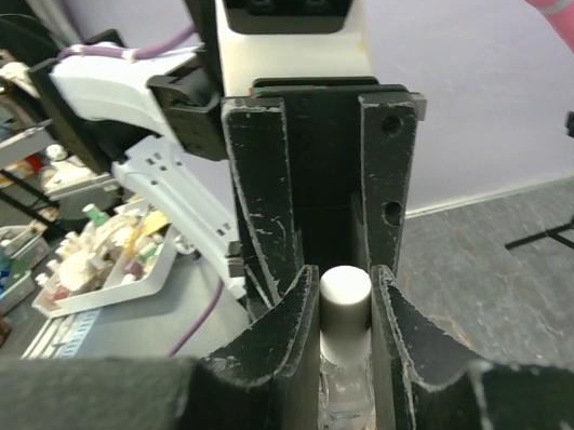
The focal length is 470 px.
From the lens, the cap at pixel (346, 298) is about 13.0 cm away.
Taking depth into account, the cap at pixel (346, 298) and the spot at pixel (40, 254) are 326.6 cm apart.
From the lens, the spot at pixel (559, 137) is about 69.6 cm away.
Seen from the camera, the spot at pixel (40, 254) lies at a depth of 303.1 cm.
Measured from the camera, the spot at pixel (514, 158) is 73.3 cm away.
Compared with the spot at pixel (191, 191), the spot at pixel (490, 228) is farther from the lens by 12.5 cm.
